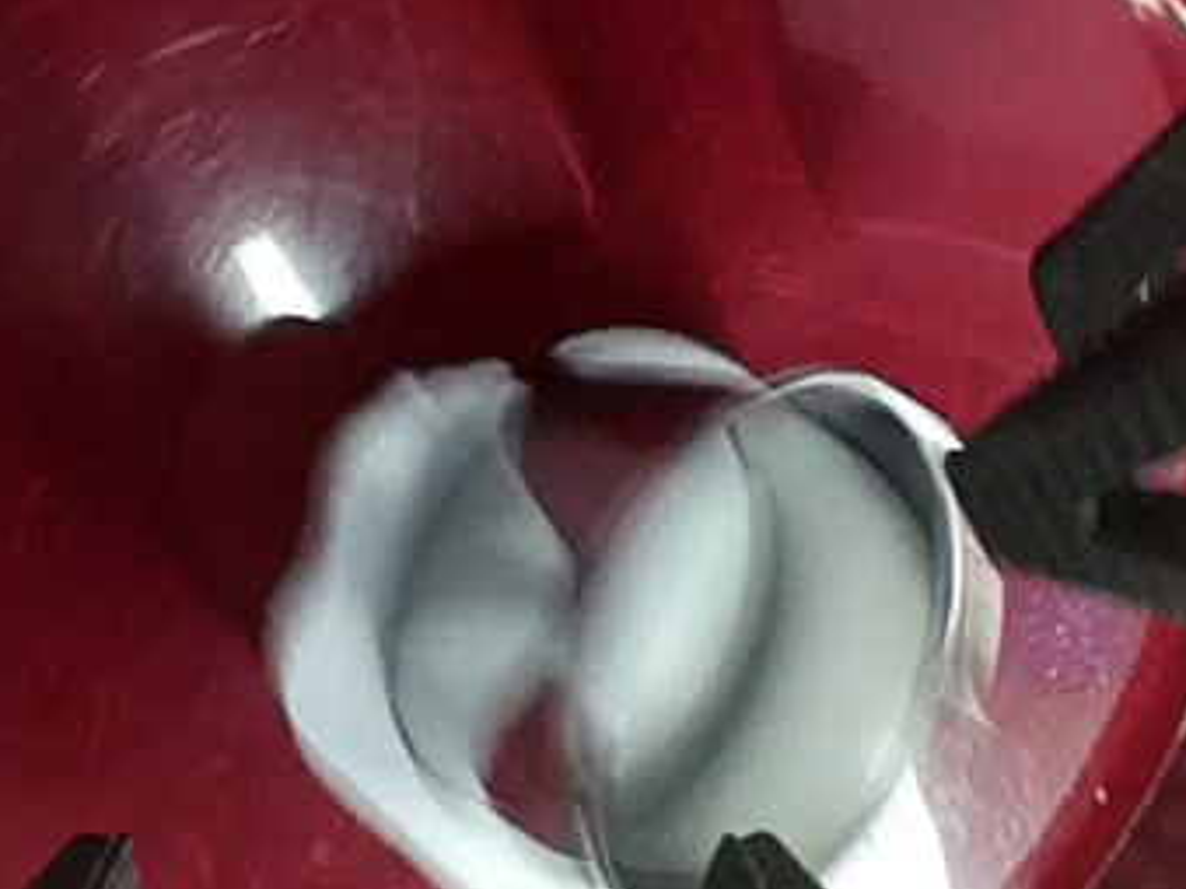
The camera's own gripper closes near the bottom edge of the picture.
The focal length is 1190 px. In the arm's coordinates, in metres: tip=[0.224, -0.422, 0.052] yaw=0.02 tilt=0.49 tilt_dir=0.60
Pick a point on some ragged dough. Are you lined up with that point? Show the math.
Ragged dough: pixel (418, 652)
Going straight down, the gripper lands at: (297, 673)
Error right in the picture ≈ 0.012 m
Error up in the picture ≈ 0.003 m
Picture right, in the arm's axes = (cos(yaw), sin(yaw)) = (cos(0.02), sin(0.02)) = (1.000, 0.020)
Picture up, in the arm's axes = (-sin(yaw), cos(yaw)) = (-0.020, 1.000)
Move = error right × picture right + error up × picture up = 0.012 × (1.000, 0.020) + 0.003 × (-0.020, 1.000) = (0.012, 0.003) m
Target = tip + move = (0.224, -0.422) + (0.012, 0.003) = (0.236, -0.419) m
Distance to move = √(0.012² + 0.003²) = 0.012 m
Lined up (within 0.02 m)? 0.012 < 0.02, so yes
